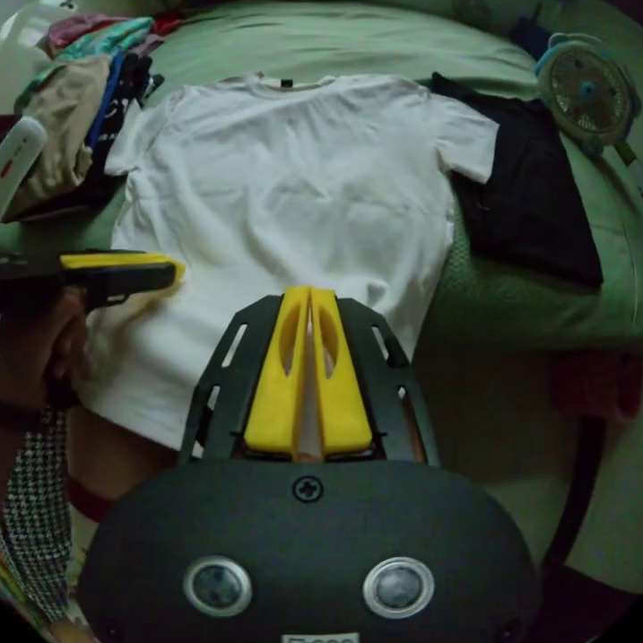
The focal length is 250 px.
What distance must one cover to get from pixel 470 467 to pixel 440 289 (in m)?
0.81

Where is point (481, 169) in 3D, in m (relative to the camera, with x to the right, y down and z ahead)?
(0.236, -0.216, 0.282)

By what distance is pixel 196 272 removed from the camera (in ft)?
0.98

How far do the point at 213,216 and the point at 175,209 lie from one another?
0.07 m

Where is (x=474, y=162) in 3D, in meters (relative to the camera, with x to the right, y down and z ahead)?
(0.232, -0.232, 0.288)

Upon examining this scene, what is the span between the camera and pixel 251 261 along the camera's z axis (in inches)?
11.56

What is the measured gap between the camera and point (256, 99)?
35.1cm

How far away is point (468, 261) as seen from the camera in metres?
0.29

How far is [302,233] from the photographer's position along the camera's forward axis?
11.55 inches

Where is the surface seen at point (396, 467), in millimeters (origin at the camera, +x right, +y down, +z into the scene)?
(17, 34, 51)

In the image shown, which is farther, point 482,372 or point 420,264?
point 482,372

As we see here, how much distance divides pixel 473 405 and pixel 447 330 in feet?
2.07

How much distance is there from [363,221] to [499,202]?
0.21 metres

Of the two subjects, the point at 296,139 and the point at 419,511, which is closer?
the point at 419,511

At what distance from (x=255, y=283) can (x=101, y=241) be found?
1.045ft

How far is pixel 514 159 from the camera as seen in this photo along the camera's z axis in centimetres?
30.4

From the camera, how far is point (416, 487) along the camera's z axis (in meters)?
0.05

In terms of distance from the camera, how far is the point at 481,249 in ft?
0.92

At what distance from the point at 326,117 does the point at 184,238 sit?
0.31m

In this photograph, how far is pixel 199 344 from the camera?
0.869 feet

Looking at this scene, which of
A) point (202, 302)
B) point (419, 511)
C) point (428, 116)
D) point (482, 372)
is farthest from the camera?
point (482, 372)

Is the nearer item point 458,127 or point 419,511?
point 419,511

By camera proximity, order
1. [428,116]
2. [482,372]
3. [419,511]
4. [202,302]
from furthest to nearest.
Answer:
1. [482,372]
2. [428,116]
3. [202,302]
4. [419,511]
